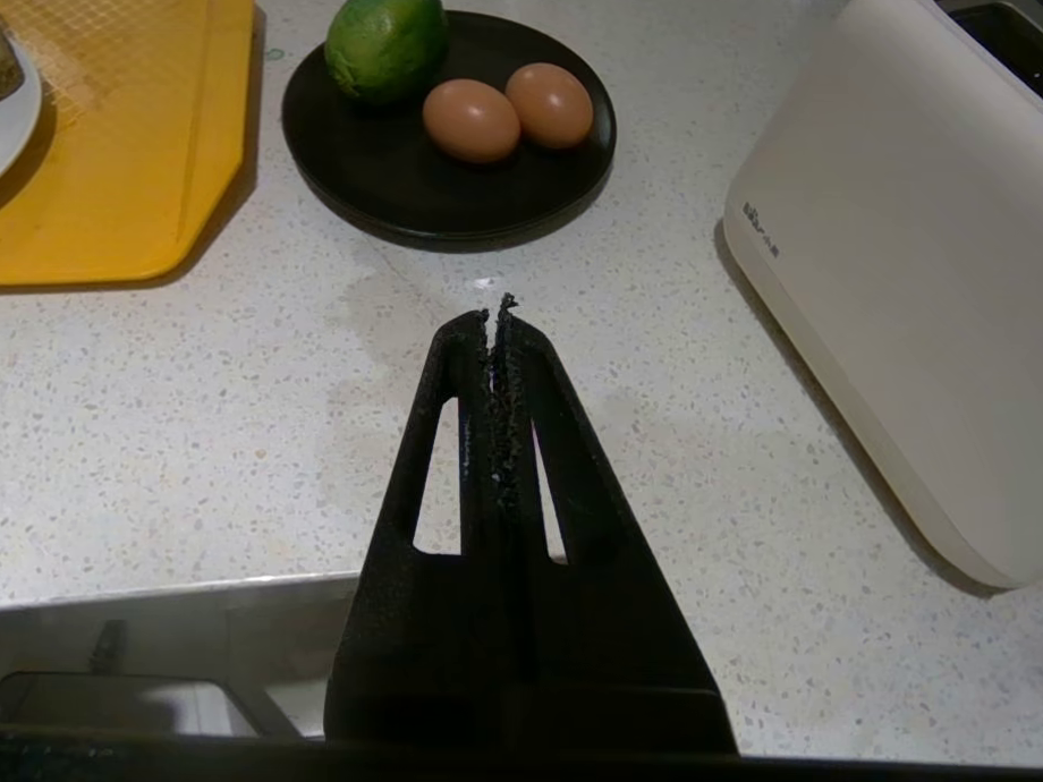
Query: Give your best guess for how wide the egg located at (473,126) is.
Result: 54 mm
Query: Depth of the toaster from the viewer?
Result: 281 mm
Query: How far back from the lens is the egg located at (473,126)?
Result: 411 mm
